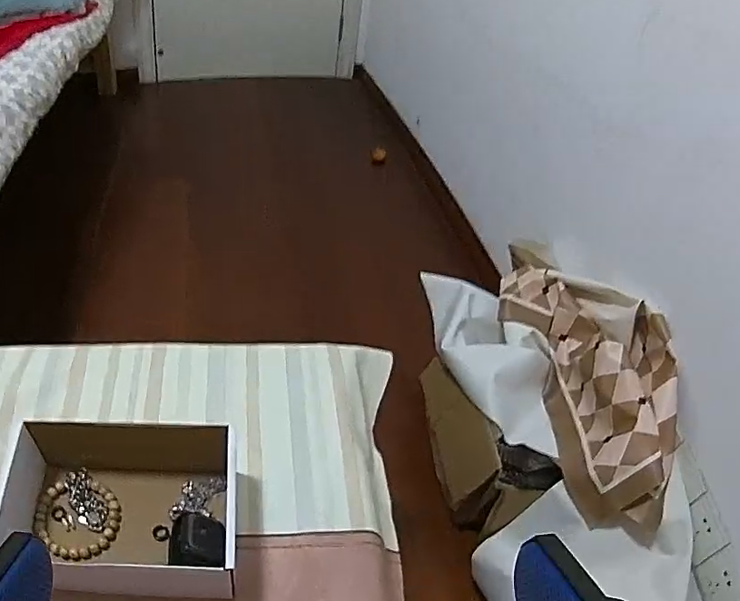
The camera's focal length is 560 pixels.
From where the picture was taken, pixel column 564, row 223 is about 107.4 cm away.
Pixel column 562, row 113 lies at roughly 103.2 cm from the camera.
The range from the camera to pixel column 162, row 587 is 34.4 cm.
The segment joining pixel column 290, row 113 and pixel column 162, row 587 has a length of 195.3 cm.
